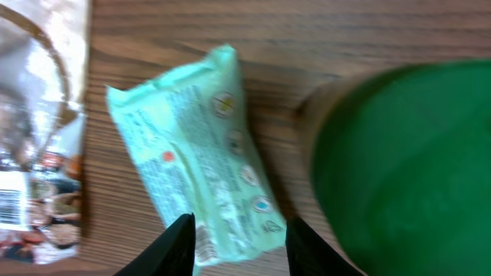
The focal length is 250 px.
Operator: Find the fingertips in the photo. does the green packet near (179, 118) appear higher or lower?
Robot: Higher.
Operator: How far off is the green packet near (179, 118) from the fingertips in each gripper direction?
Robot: Left by 3 centimetres / up by 3 centimetres / forward by 5 centimetres.
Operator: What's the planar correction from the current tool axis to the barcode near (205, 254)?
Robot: Left by 2 centimetres / down by 5 centimetres.
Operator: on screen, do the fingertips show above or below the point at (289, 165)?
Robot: Below.
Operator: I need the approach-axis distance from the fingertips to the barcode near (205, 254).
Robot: Around 3 centimetres.
